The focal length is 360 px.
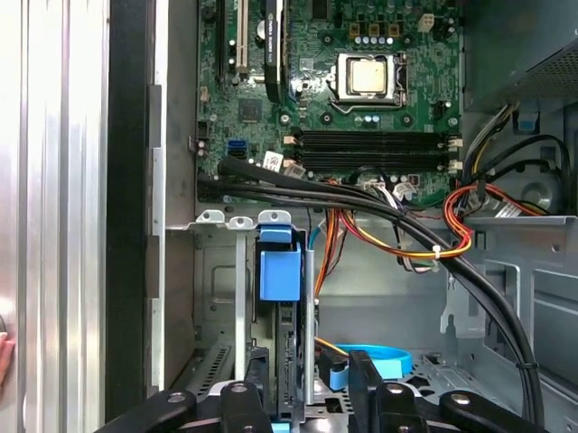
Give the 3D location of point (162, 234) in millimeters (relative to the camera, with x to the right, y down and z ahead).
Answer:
(-65, 7, 181)

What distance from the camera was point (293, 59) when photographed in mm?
335

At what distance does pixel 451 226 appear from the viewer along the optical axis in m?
0.291

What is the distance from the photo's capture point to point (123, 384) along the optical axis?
0.173 m

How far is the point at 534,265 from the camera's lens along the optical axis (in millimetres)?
233

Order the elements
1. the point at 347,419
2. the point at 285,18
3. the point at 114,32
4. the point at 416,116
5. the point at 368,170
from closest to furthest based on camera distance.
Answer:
the point at 114,32 → the point at 347,419 → the point at 285,18 → the point at 368,170 → the point at 416,116

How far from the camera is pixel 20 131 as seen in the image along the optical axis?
0.347 metres

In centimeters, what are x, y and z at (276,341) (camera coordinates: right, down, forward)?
(-0.7, 6.7, 19.8)

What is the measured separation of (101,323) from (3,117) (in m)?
0.225

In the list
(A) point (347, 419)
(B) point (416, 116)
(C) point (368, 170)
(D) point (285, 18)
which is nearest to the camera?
(A) point (347, 419)

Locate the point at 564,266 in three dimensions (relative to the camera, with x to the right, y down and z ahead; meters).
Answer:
(0.162, 0.027, 0.208)

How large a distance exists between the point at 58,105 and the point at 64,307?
0.653ft

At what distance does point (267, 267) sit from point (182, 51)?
0.691 feet

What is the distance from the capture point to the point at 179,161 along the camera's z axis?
0.947 ft

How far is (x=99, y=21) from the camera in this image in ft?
1.153

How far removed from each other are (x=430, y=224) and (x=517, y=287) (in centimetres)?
10.2

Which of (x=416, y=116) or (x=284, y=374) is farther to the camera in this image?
(x=416, y=116)

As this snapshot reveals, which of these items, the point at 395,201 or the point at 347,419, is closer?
the point at 347,419

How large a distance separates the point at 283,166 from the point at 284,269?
141 millimetres

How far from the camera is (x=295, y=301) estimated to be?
0.195 meters

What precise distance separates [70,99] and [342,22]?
0.902ft

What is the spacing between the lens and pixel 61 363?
0.347 m

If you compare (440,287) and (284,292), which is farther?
(440,287)
